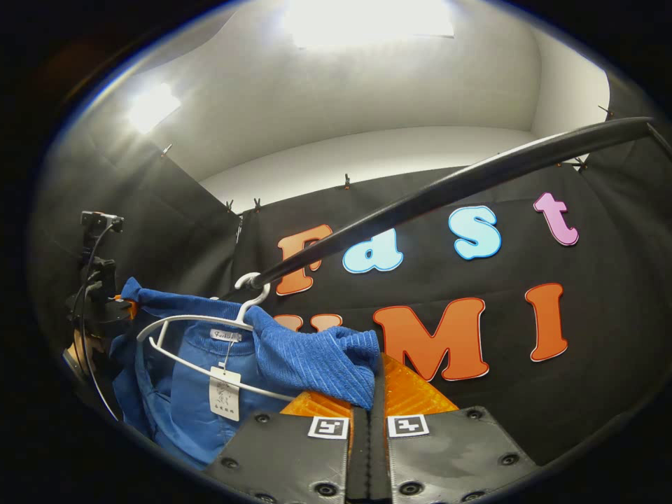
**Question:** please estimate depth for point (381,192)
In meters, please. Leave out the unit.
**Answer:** 0.934

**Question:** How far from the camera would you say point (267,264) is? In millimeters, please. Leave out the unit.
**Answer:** 877

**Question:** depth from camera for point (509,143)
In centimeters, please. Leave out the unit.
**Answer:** 150.7

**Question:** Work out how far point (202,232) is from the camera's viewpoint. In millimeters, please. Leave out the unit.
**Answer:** 934

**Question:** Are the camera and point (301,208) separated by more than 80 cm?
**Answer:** Yes.

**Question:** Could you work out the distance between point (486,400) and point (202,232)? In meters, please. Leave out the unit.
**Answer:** 1.330

